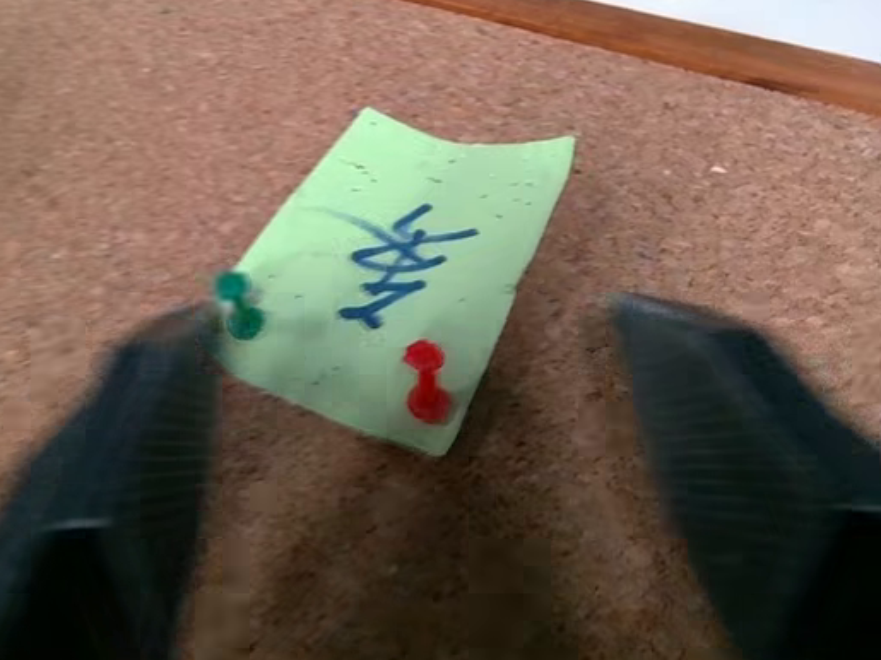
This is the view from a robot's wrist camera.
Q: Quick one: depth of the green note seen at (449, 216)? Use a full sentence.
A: Relative to the camera, the green note seen at (449, 216) sits at a depth of 13.0 cm.
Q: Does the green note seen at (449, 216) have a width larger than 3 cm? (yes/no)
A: Yes
